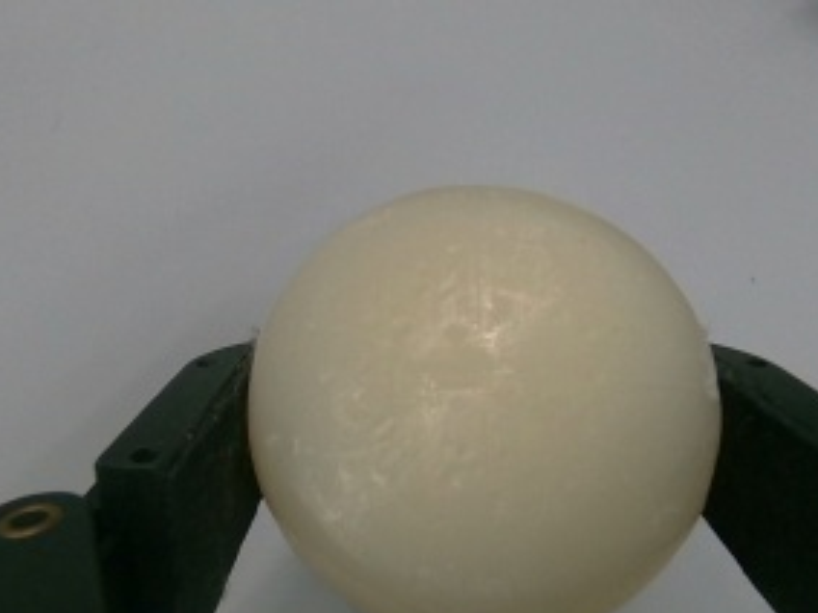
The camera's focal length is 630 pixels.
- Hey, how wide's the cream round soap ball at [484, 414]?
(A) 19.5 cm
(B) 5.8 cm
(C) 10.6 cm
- B
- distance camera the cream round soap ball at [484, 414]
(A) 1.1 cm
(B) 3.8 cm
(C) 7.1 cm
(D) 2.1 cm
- C
